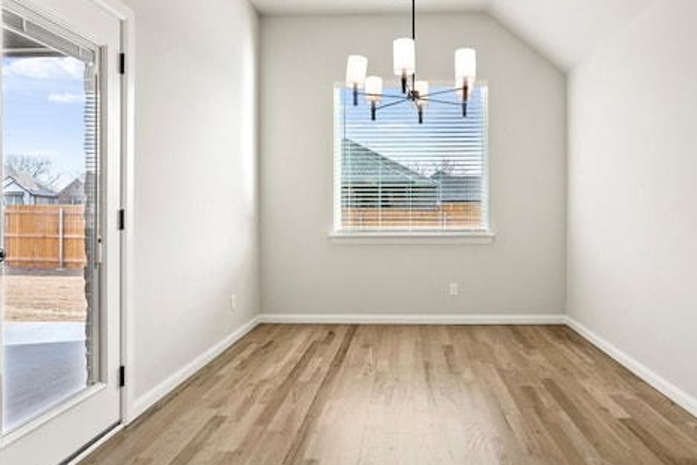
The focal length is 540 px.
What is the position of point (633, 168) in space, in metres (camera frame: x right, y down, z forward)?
(1.97, -0.44, 3.59)

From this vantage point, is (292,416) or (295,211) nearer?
(292,416)

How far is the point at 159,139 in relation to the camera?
328cm

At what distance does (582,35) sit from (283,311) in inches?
144

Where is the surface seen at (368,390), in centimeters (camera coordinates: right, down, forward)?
(13, 96, 336)

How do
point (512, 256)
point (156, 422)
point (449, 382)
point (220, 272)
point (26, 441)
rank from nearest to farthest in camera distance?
point (26, 441), point (156, 422), point (449, 382), point (220, 272), point (512, 256)

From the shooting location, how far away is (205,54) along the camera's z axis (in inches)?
156

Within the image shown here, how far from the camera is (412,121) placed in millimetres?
5306

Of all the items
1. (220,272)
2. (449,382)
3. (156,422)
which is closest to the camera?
(156,422)

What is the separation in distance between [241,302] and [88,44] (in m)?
2.73

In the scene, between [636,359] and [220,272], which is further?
[220,272]

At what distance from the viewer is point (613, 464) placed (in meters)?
2.30

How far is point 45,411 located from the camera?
2.39m

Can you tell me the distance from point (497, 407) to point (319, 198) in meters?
2.89

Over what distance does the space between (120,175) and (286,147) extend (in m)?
2.61

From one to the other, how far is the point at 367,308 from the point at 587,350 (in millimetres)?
2058

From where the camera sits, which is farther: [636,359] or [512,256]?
[512,256]

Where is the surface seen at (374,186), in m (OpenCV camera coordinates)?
(0.27, -0.46, 5.37)

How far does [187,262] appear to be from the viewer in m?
3.69

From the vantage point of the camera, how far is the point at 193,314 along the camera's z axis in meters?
3.82

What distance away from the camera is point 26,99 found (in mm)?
2232

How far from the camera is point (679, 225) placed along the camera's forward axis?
298 cm

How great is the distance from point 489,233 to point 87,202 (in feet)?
11.8
